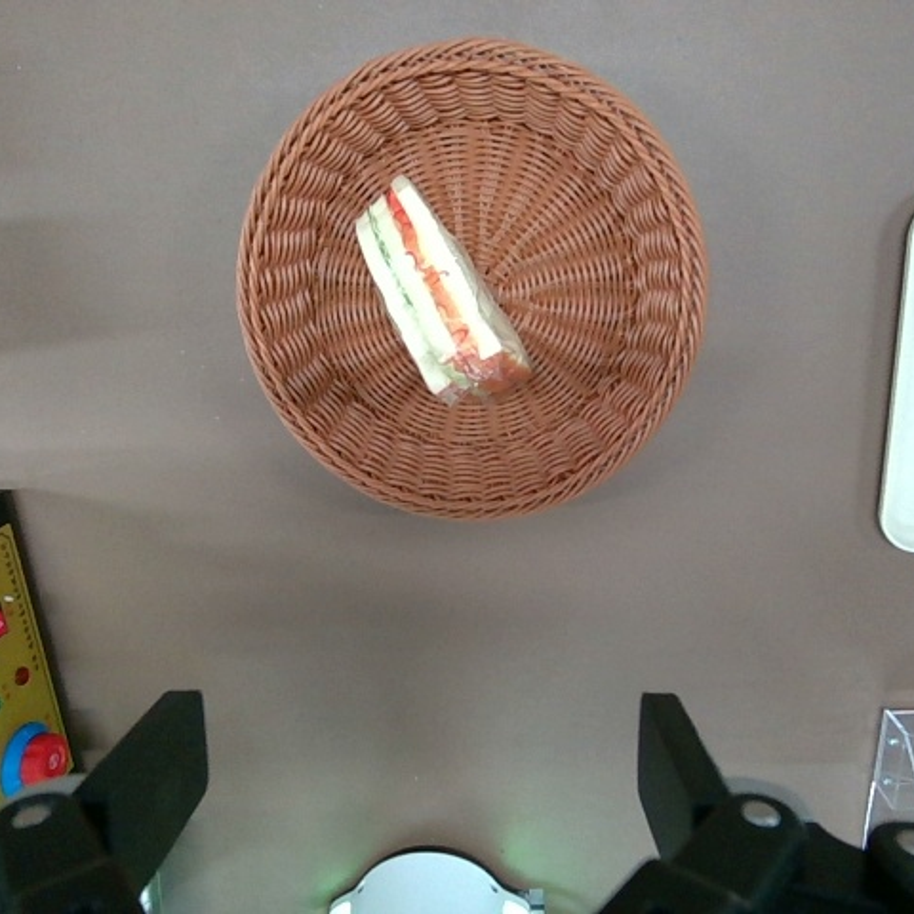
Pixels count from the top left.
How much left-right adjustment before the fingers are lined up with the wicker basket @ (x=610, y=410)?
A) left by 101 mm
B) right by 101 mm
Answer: B
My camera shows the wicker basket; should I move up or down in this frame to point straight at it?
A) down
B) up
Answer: B
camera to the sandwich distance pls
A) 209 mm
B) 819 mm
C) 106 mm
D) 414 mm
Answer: D
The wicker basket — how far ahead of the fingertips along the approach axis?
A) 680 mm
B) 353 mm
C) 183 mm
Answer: B
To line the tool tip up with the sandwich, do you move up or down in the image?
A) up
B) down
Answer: A
